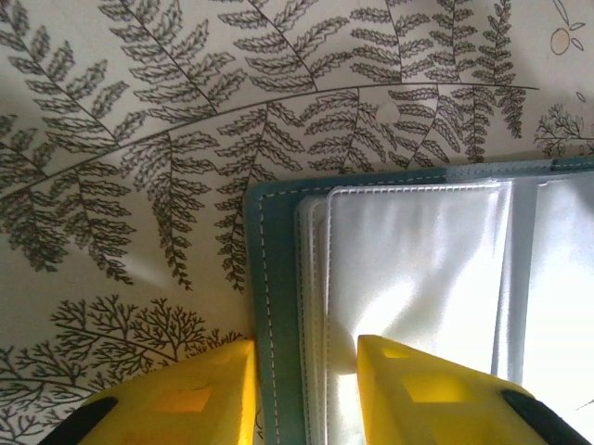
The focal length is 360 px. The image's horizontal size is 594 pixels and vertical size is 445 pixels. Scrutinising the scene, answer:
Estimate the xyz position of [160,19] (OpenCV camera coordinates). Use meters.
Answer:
(-0.028, -0.041, 0.072)

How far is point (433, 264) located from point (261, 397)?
0.06 m

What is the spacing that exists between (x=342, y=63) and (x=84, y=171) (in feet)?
0.21

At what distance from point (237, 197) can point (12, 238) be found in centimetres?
4.5

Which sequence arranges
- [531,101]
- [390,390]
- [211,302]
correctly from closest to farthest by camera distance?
[390,390] → [211,302] → [531,101]

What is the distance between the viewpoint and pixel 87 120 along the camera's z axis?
7.1 cm

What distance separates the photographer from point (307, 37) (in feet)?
0.28

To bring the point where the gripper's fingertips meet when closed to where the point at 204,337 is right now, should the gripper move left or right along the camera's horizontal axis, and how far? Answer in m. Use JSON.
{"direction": "left", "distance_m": 0.025}

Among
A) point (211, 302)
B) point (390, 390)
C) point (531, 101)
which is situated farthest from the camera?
point (531, 101)

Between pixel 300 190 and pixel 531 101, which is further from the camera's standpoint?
pixel 531 101

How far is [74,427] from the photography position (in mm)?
56

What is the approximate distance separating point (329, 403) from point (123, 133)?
0.09 meters

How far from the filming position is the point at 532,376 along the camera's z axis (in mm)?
132

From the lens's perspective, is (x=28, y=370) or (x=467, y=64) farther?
(x=467, y=64)

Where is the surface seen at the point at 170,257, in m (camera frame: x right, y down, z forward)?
(-0.030, 0.008, 0.082)

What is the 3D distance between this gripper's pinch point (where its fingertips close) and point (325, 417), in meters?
0.02

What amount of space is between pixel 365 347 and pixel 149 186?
0.197 feet

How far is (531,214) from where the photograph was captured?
0.11 m

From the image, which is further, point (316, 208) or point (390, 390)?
point (316, 208)

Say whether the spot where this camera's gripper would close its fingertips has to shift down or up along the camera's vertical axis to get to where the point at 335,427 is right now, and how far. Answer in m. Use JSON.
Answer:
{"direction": "down", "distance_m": 0.025}

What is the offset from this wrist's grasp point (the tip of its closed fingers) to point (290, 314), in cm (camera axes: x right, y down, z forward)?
(-0.4, -1.0, 0.0)

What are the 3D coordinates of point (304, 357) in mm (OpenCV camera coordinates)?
(1, 37, 98)

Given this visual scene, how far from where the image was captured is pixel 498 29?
104mm

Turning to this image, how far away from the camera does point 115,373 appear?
83 mm

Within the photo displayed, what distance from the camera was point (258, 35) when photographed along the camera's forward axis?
8.0 centimetres

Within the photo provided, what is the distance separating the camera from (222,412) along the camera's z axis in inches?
2.41

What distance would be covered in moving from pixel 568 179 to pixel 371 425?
100 millimetres
